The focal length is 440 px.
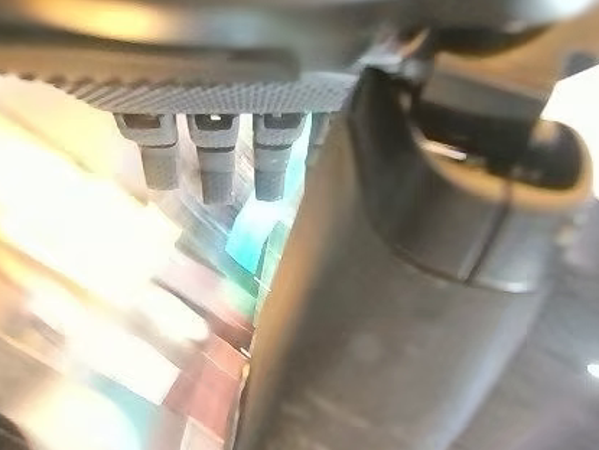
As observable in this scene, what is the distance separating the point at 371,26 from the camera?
0.169 ft

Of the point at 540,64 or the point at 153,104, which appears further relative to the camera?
the point at 153,104

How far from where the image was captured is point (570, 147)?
0.06 meters

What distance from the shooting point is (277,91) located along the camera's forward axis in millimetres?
76

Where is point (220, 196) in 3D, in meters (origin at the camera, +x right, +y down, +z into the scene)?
(-0.034, -0.012, 0.182)

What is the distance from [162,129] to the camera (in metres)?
0.13

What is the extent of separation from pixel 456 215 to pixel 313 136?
0.13 m

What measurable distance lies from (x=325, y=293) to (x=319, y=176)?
1.7 centimetres

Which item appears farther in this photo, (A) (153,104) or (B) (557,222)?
(A) (153,104)

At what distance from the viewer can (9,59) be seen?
0.193ft

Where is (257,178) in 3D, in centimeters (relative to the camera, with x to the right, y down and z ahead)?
(-1.7, -1.8, 16.9)

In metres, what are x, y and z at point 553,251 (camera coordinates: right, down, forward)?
(0.032, 0.003, 0.058)

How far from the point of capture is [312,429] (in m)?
0.08

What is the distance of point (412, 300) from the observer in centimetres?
5.8

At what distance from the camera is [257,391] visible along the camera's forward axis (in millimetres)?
83

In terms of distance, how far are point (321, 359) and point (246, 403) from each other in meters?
0.03

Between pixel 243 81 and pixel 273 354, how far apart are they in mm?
46

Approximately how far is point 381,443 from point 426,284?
1.40 inches

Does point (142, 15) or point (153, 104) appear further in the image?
point (153, 104)

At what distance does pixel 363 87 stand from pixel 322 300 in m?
0.03

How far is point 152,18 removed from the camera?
0.05 meters
